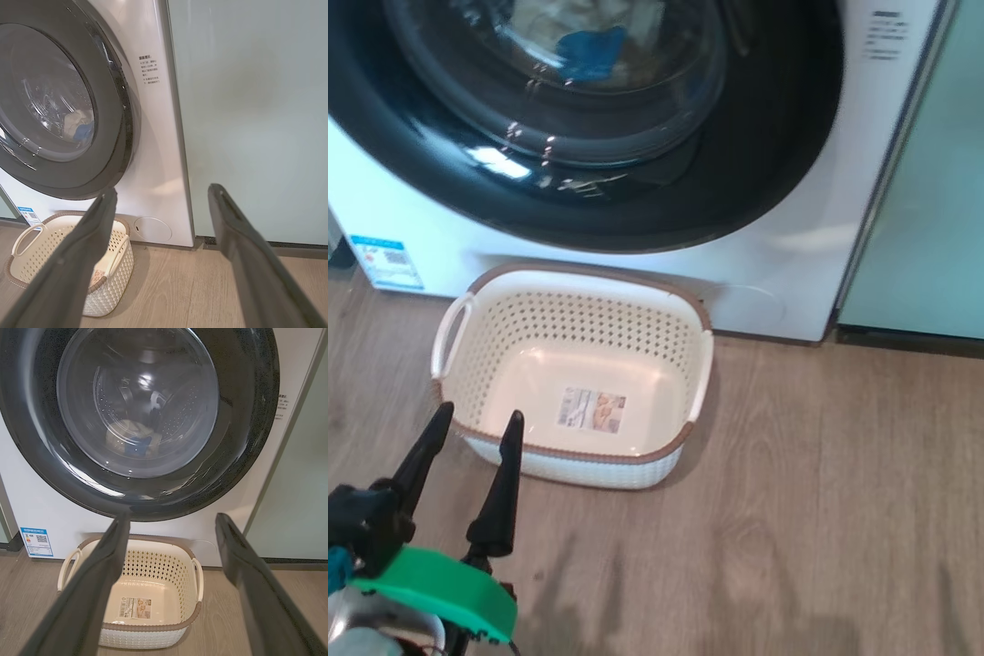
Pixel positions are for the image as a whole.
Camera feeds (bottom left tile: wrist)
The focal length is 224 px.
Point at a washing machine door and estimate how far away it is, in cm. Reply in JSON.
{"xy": [247, 418], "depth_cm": 39.3}
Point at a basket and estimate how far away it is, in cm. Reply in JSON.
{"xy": [159, 562], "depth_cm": 61.5}
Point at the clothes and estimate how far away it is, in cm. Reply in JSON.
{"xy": [132, 439], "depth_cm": 46.7}
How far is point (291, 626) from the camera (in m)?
0.052
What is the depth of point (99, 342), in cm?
36.6
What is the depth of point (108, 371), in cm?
39.8
